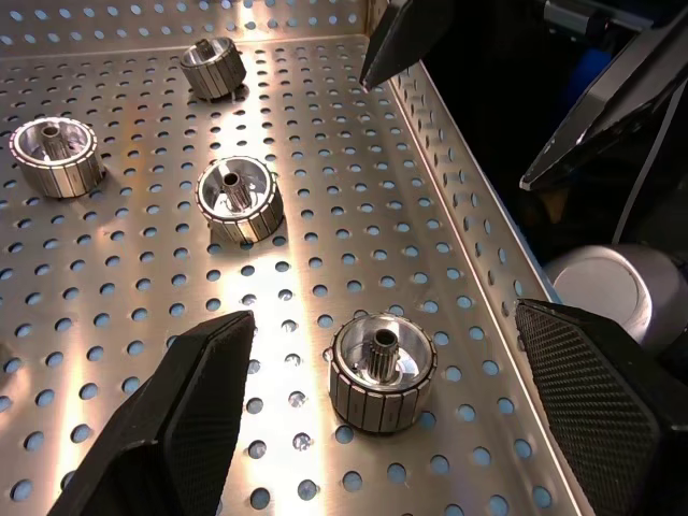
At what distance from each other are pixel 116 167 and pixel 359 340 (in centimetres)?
19.8

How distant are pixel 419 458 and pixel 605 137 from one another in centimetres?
13.2

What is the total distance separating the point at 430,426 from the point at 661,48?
15.3 cm

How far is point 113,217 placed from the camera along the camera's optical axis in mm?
239

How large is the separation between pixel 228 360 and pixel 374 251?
154mm

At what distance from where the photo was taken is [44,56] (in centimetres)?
34.1

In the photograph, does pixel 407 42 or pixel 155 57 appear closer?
pixel 407 42

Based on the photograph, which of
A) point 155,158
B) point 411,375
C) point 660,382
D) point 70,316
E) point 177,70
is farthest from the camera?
point 177,70

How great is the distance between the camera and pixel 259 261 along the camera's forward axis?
0.225 metres

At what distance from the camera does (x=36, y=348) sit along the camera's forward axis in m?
0.190

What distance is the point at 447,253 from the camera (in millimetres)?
235

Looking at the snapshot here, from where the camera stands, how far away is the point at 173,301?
0.682 feet

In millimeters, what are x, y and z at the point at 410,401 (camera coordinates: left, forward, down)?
(-24, 158, 53)

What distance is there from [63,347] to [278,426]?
10.7 cm

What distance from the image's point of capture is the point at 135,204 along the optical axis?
0.245m

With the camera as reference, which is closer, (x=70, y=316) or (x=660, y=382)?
(x=660, y=382)

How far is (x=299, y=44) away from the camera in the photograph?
35.7 centimetres

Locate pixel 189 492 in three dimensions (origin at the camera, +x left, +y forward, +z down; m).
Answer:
(0.025, 0.066, 0.037)

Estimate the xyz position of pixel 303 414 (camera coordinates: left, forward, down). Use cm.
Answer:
(1.8, 17.7, 6.5)

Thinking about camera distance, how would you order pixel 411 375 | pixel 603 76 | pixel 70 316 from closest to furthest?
pixel 603 76 → pixel 411 375 → pixel 70 316

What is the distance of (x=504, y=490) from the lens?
163 mm

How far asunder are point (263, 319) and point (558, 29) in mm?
176
